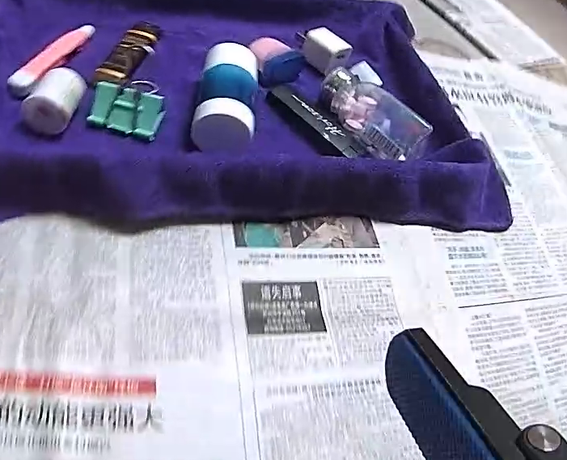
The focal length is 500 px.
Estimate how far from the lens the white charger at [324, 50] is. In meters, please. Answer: 0.361 meters
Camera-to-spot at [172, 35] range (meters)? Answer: 0.358 meters
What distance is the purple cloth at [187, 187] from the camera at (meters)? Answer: 0.250 meters
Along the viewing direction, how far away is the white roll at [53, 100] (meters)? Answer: 0.251 meters
